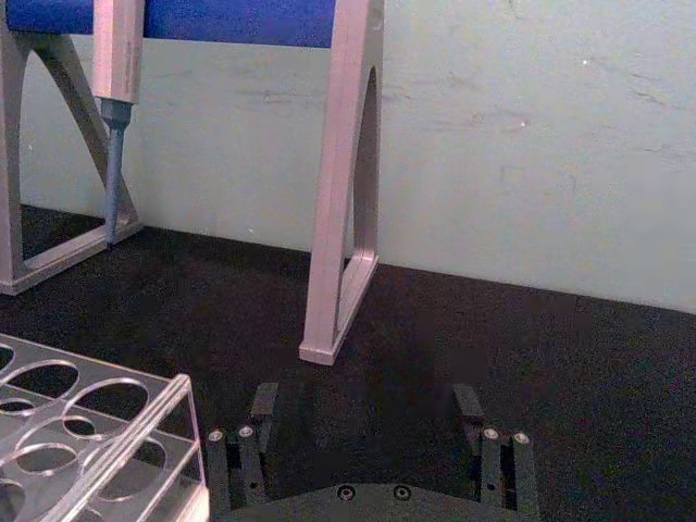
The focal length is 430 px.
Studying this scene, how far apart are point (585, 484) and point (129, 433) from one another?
0.756 feet

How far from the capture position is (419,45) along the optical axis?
36.6 cm

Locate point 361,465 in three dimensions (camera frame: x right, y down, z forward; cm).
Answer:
(0.9, 11.3, 23.6)

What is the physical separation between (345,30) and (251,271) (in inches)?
9.57

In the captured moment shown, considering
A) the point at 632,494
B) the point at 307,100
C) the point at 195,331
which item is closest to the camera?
the point at 632,494

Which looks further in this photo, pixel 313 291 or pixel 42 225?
pixel 42 225

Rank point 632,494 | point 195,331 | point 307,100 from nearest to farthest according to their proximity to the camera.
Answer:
point 632,494, point 195,331, point 307,100

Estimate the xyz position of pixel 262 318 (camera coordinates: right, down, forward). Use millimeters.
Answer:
(-68, 47, 351)

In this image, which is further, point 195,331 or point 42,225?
point 42,225

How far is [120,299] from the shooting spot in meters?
0.364

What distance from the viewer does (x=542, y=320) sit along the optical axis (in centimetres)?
37.3

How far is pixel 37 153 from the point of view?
1.696 ft

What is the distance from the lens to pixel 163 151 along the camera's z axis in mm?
471

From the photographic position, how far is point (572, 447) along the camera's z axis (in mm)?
252

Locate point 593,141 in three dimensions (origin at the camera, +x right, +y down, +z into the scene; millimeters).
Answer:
(212, -102, 364)

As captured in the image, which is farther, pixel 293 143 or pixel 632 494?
pixel 293 143

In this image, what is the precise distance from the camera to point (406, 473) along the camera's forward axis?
0.233 m

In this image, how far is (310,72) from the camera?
401mm

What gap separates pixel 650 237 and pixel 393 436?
306mm

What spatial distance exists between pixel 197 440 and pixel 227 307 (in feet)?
0.570

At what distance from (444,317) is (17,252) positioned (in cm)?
36.6

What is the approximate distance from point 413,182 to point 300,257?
0.464 feet

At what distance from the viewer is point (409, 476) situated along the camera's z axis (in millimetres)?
232
